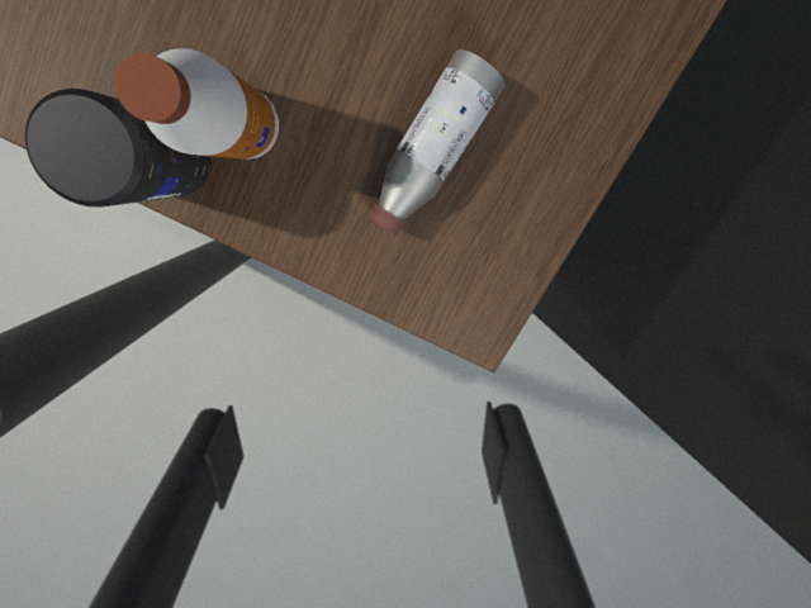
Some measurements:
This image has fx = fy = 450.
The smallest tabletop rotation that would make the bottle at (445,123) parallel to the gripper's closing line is 57 deg.
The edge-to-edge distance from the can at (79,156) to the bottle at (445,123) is 13.6 cm.
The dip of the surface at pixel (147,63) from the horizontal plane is 0 deg.
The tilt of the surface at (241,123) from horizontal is 88 deg.
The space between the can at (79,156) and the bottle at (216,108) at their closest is 0.5 cm.
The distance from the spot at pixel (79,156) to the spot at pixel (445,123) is 23.9 cm.
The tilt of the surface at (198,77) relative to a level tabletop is 65 deg.
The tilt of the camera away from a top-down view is 17 deg.
